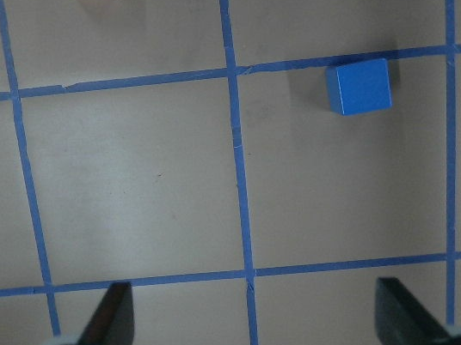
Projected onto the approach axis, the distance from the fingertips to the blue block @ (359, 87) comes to 0.24 meters.
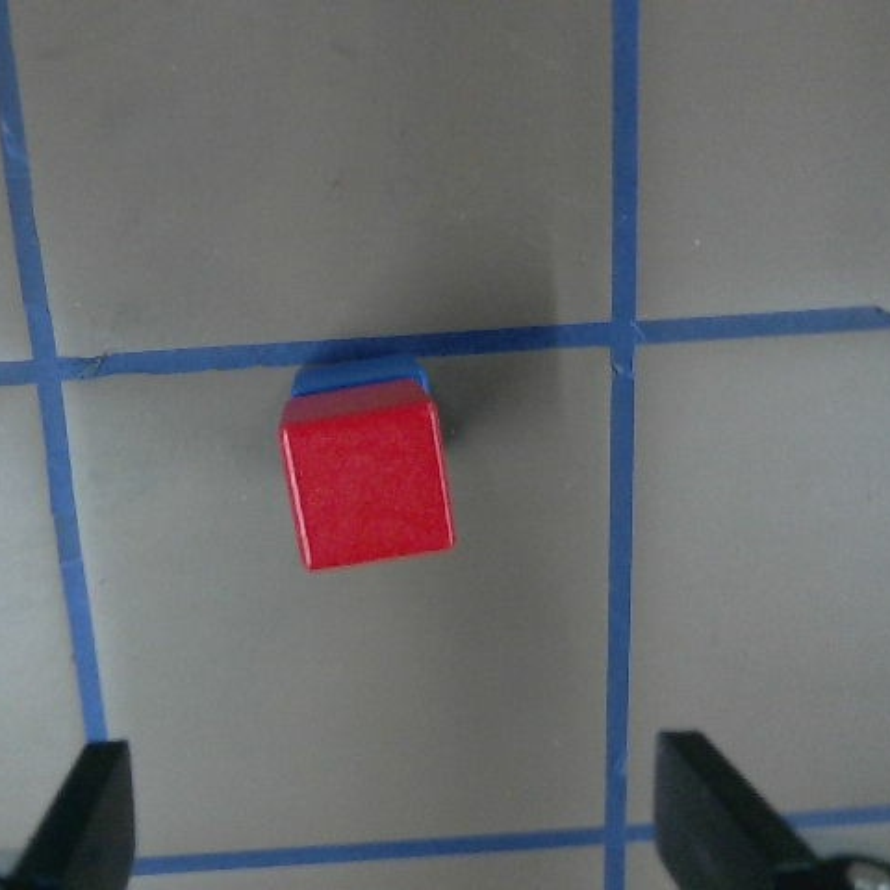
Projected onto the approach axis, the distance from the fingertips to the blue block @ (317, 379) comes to 0.17 meters.
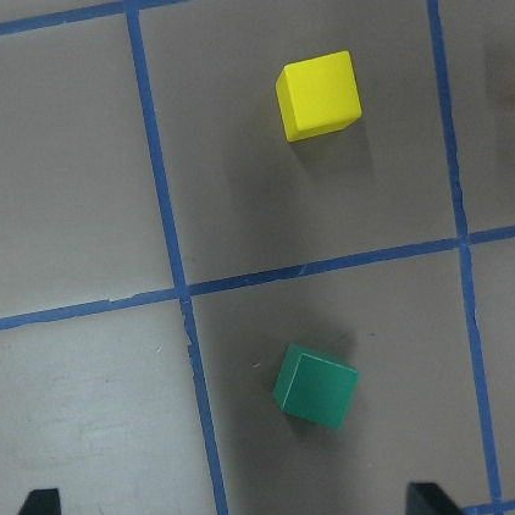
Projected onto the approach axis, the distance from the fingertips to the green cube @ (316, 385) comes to 0.27 meters.
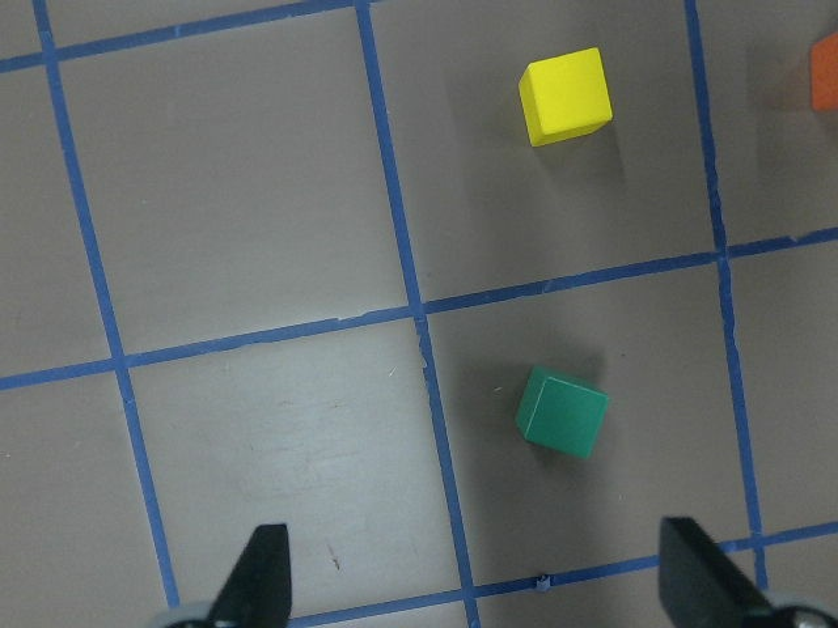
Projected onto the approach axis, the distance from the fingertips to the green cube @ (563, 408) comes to 0.27 meters.
